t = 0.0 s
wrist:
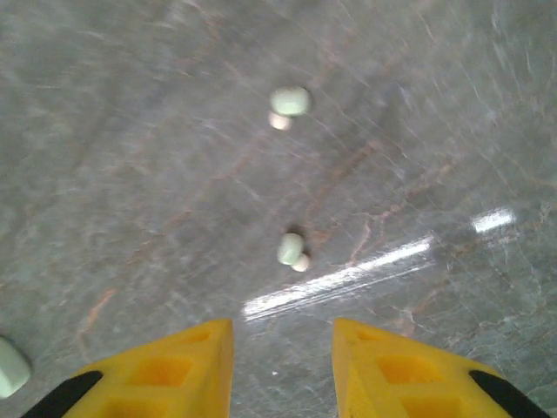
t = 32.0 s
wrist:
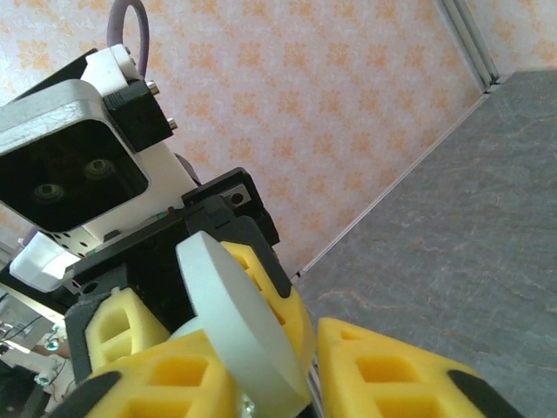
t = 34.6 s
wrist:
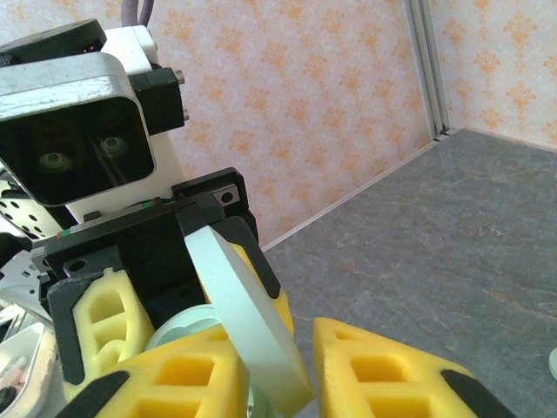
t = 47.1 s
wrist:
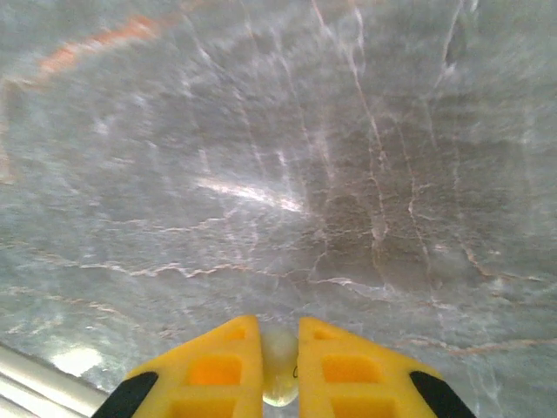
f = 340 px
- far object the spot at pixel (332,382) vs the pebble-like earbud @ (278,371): The pebble-like earbud @ (278,371).
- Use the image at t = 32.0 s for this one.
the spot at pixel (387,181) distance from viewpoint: 33.4 inches.
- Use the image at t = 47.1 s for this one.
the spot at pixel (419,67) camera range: 3.2 inches.
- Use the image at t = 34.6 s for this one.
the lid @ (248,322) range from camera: 2.8 inches.
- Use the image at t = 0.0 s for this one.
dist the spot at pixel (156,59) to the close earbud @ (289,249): 5.8 inches.
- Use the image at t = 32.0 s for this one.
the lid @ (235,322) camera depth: 2.7 inches.
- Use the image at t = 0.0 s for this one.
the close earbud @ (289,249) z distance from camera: 8.6 inches.
